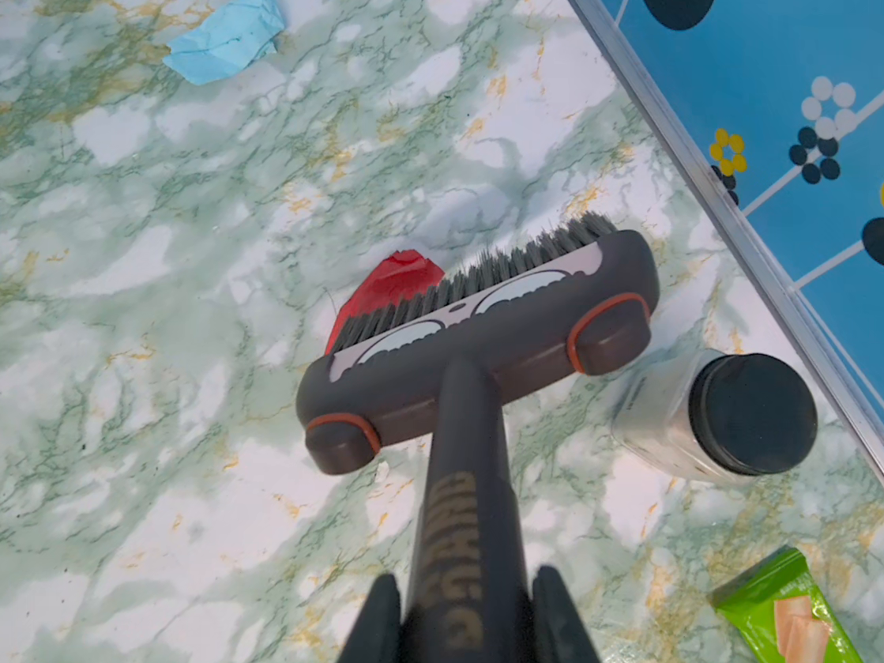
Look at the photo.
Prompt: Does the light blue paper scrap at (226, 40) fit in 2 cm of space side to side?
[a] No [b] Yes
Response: a

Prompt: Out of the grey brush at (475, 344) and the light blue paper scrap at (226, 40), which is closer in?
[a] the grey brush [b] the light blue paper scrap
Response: a

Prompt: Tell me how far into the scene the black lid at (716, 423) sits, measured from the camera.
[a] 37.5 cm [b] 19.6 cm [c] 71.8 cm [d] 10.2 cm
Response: b

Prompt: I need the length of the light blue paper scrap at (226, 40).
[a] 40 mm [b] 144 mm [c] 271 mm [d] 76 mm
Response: d

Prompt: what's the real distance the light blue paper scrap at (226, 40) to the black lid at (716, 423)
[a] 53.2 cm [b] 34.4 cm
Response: b

